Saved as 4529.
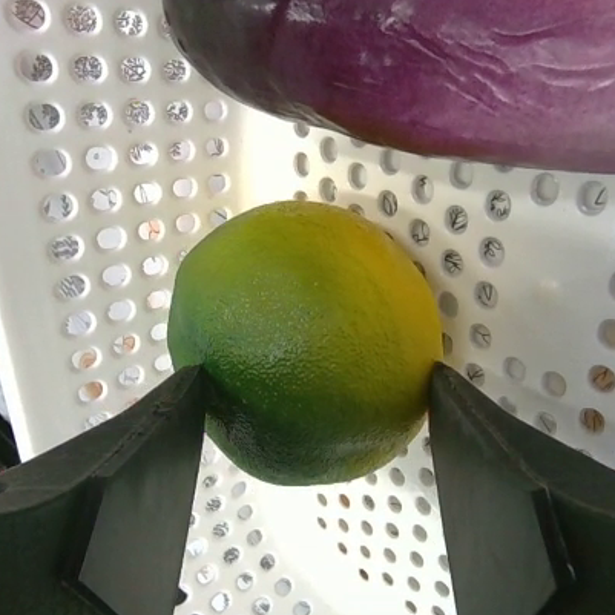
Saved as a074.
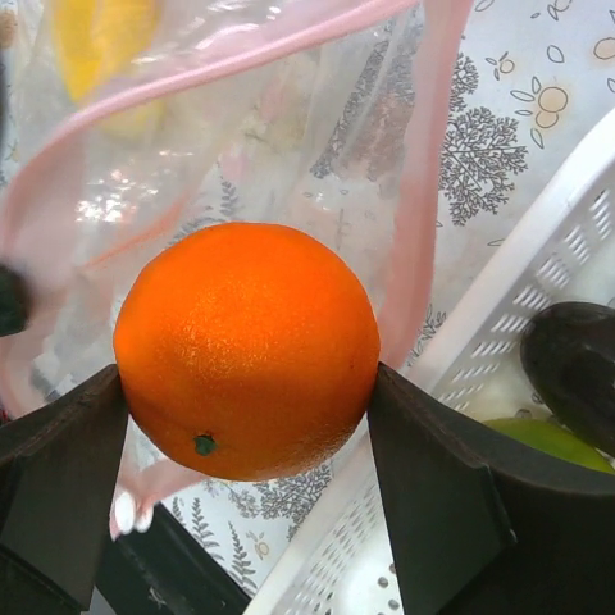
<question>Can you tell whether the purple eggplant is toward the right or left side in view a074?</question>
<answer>right</answer>
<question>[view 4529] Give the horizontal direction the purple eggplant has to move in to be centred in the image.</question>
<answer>left</answer>
